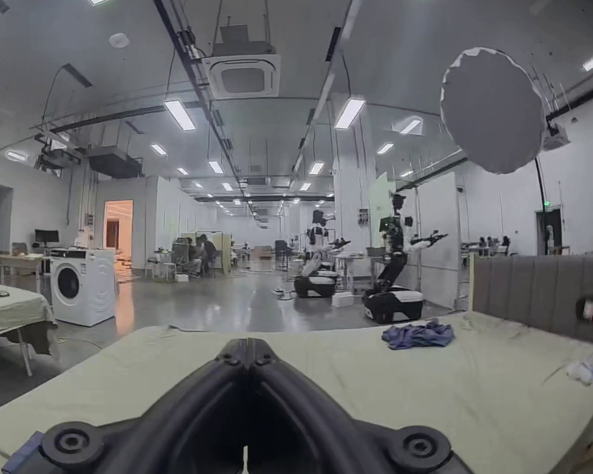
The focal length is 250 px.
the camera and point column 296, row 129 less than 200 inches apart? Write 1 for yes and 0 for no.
0
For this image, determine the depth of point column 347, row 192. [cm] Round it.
676 centimetres
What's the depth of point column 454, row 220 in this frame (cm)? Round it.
286 centimetres
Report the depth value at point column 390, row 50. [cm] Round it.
455 centimetres
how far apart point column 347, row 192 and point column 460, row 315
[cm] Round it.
570 centimetres
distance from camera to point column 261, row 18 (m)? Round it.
3.70 metres
